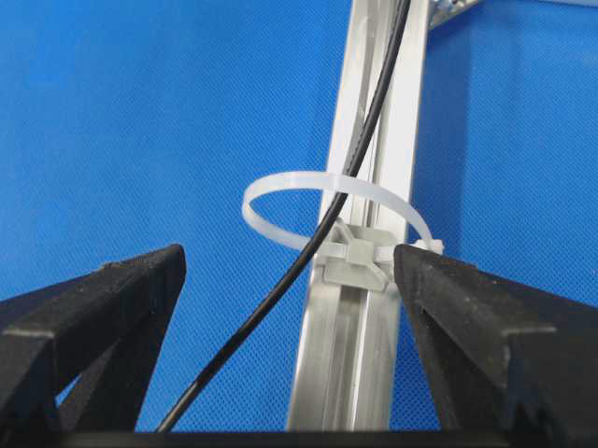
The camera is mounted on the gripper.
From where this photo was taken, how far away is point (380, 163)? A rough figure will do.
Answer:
Around 204 millimeters
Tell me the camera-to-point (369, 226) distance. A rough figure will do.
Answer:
Around 193 millimeters
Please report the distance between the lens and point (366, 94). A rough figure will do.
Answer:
Around 213 millimeters
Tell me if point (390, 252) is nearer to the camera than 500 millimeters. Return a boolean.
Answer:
True
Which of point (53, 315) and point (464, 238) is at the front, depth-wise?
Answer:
Point (53, 315)
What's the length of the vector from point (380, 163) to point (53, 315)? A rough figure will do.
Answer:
Around 135 millimeters
